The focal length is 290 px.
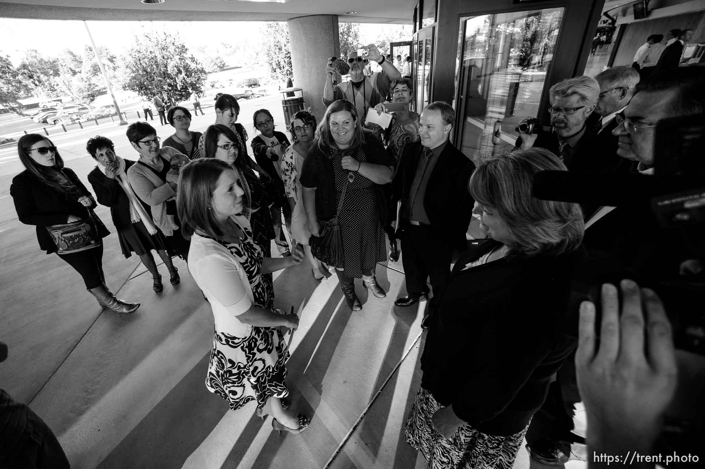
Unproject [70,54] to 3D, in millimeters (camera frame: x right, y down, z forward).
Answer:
(-14698, -9370, 15016)

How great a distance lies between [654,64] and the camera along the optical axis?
755cm

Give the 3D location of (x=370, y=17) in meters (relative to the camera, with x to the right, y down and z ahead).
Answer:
(0.71, -8.54, 11.33)

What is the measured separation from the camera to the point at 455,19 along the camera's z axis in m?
3.73

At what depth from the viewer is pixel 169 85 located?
11875 mm

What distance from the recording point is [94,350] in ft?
8.80

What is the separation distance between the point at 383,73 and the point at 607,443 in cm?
478

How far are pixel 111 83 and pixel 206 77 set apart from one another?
5879 millimetres

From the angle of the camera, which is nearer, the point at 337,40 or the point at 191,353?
the point at 191,353

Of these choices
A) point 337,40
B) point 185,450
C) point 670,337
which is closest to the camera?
point 670,337

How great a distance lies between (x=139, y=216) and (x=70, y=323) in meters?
1.39

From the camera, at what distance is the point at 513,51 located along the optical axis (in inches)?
172

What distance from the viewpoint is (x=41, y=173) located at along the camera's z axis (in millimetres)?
2465

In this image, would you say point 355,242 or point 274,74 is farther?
point 274,74

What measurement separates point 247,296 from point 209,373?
1.91ft

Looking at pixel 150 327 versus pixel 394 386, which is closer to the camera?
pixel 394 386

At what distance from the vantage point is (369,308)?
9.45 feet

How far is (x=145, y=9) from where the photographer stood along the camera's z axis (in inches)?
235

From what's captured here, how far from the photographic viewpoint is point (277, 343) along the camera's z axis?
179 centimetres

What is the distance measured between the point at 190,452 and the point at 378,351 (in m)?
1.45

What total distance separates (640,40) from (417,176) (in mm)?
15519

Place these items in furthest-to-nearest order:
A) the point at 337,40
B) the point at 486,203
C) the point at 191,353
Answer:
the point at 337,40
the point at 191,353
the point at 486,203

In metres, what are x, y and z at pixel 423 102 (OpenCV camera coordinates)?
(1.50, -2.78, 6.10)
